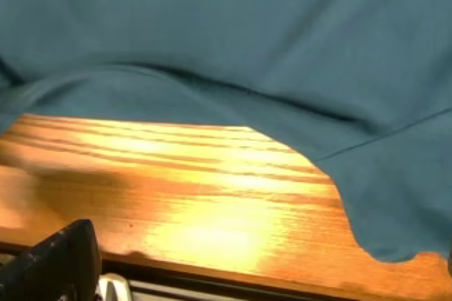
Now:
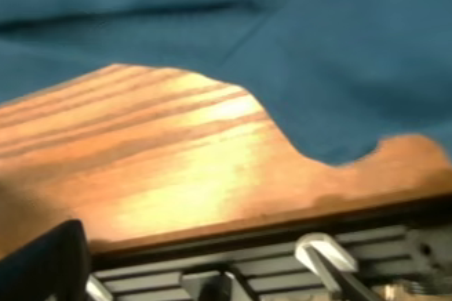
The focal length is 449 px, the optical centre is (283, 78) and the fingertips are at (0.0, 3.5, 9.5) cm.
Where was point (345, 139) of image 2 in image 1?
[397, 243]
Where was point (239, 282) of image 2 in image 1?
out of view
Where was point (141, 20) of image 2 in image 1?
[286, 107]
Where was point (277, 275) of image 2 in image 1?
out of view
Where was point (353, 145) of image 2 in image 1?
[401, 250]
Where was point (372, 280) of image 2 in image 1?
out of view
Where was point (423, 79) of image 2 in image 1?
out of view
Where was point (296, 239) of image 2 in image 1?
out of view
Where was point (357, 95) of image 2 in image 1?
[417, 215]
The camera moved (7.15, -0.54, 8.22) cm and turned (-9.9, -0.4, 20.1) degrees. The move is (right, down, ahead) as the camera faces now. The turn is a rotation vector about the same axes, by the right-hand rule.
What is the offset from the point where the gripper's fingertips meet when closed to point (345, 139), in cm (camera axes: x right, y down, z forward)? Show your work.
In image 1: (397, 243)
Lens distortion: small
Corrected for the turn = (397, 243) rotated by (9.9, 0.4, -20.1) degrees = (431, 114)
Shift in x = 431 − 345 = 86 px
Pixels from centre = 431 − 283 = 148 px
Depth = (focal length × move right − pixels from centre × move ahead) / shift = (449 × 7.15 − 148 × 8.22) / 86 = (3210.35 − 1216.56) / 86 = 1993.79 / 86 = 23.2 cm
Right of the camera = (x − centre x) × depth / focal length = (345 − 283) × 23.2 / 449 = 3.2 cm
Down from the camera = (y − centre y) × depth / focal length = (139 − 78) × 23.2 / 449 = 3.2 cm
From the fingertips = (right, down, depth) − fingertips = (3.2, 3.2, 23.2) − (0.0, 3.5, 9.5) = (3.2, -0.3, 13.7) cm
Is that point where the fingertips would close? no
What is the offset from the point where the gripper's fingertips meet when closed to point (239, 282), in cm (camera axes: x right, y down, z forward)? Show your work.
In image 1: out of view, so can't triangulate
Depth ≈ 31.9 cm
Right of the camera = (x − centre x) × depth / focal length = (239 − 283) × 31.9 / 449 = -3.1 cm
Down from the camera = (y − centre y) × depth / focal length = (282 − 78) × 31.9 / 449 = 14.5 cm
From the fingertips = (right, down, depth) − fingertips = (-3.1, 14.5, 31.9) − (0.0, 3.5, 9.5) = (-3.1, 11.0, 22.4) cm
Is that point where the fingertips would close? no
